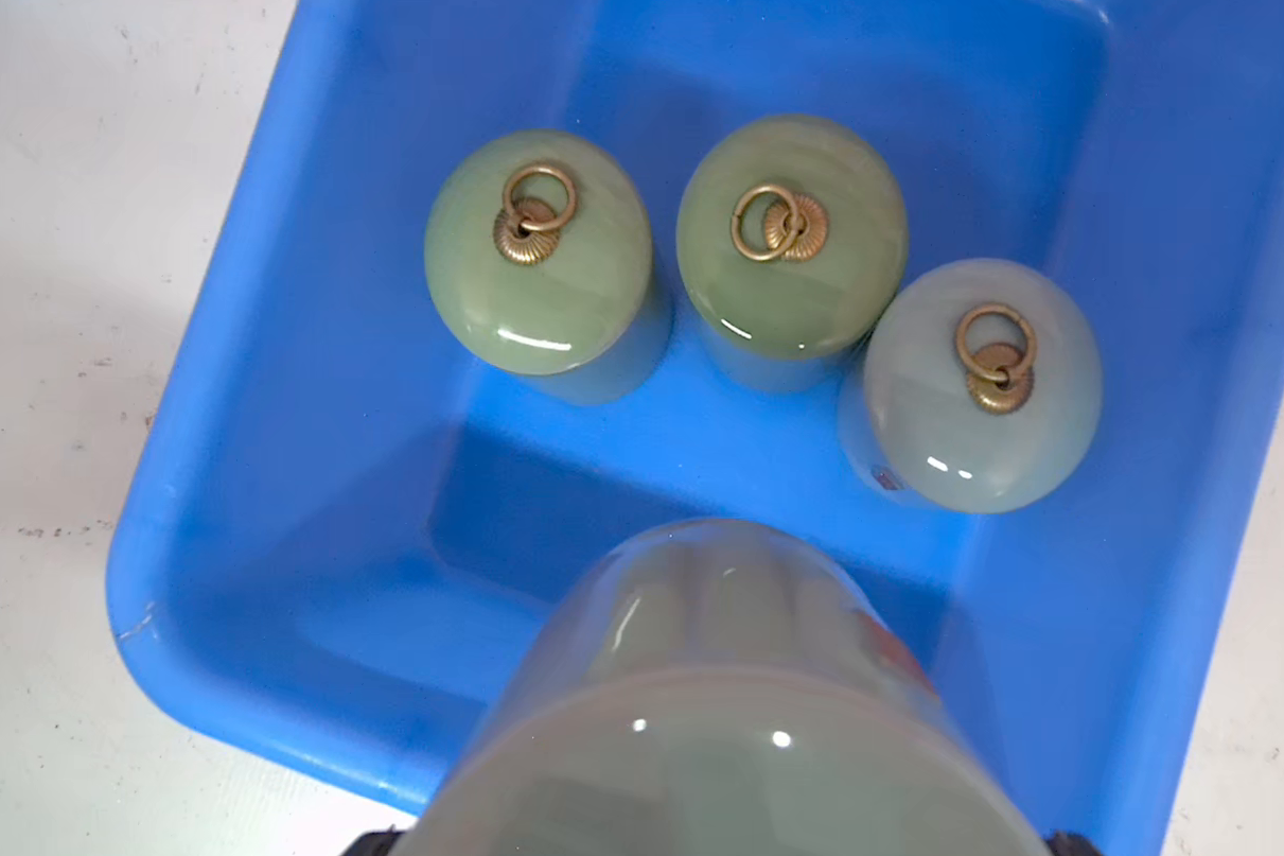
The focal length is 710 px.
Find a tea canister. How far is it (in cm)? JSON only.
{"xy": [540, 271], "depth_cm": 23.8}
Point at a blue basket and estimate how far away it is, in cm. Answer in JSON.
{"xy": [1091, 23], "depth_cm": 32.8}
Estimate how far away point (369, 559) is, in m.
0.29
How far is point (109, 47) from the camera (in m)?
0.34
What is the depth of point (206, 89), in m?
0.33
